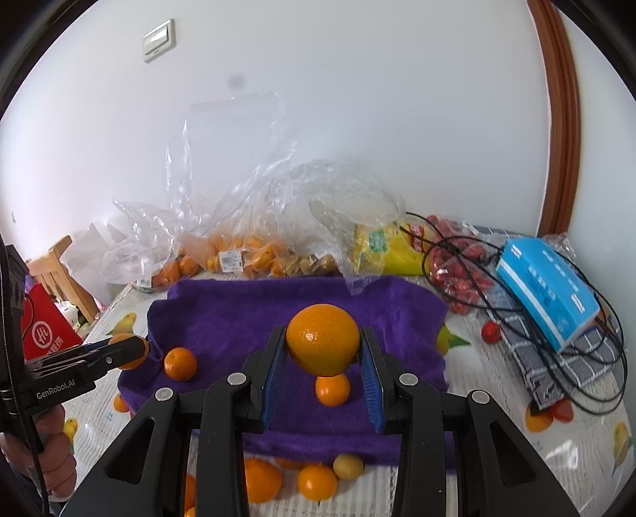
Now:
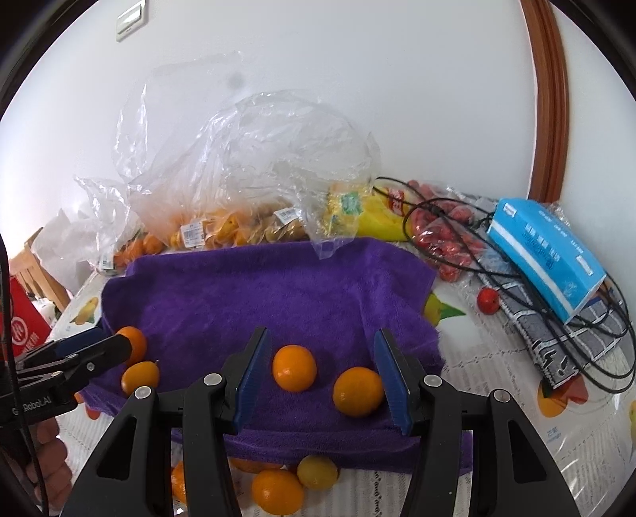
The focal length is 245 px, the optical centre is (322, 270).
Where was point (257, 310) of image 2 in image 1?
hidden
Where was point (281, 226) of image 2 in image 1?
[315, 259]
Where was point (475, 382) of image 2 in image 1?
hidden
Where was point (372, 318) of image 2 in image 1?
[394, 347]
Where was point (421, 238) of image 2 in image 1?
[438, 275]
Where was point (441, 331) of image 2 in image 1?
[448, 359]
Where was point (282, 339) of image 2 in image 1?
hidden
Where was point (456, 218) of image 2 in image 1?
[469, 256]
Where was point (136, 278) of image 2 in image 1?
[179, 300]
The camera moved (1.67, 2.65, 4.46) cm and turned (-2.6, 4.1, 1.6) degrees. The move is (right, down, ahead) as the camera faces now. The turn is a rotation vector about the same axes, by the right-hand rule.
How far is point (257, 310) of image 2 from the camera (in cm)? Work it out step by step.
Match in image 1: hidden, so can't triangulate
Depth by eye ≈ 24.0 cm
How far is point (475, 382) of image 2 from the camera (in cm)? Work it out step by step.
Match in image 1: hidden, so can't triangulate
Depth by eye ≈ 15.2 cm
